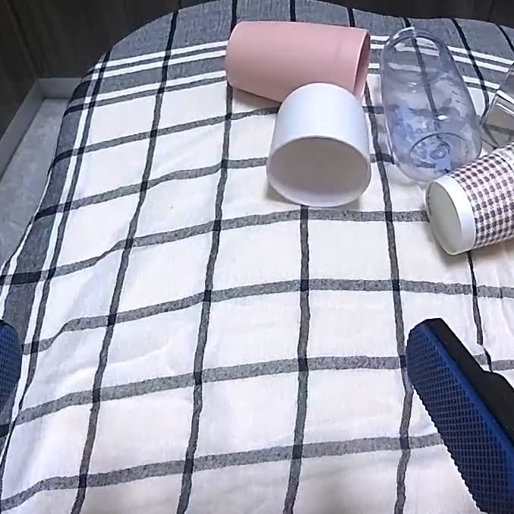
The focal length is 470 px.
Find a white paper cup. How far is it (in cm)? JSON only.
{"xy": [317, 163], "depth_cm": 29.4}
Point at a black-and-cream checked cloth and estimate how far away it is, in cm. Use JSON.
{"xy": [216, 468], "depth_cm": 22.4}
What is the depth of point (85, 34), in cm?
96.2
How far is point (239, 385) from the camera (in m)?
0.254
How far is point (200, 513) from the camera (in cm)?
20.8
